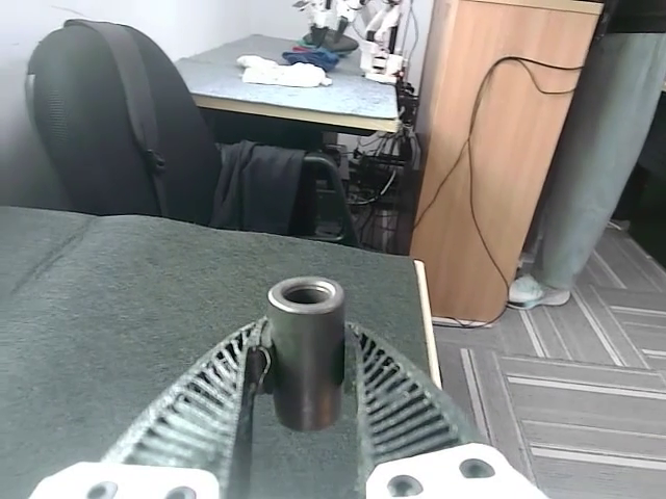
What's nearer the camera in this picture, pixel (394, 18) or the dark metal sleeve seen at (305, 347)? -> the dark metal sleeve seen at (305, 347)
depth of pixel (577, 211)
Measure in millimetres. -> around 1174 mm
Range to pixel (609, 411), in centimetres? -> around 105.0 cm
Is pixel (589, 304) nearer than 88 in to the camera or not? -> yes
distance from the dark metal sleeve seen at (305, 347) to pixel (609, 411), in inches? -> around 46.4 in
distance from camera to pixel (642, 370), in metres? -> around 1.167 m
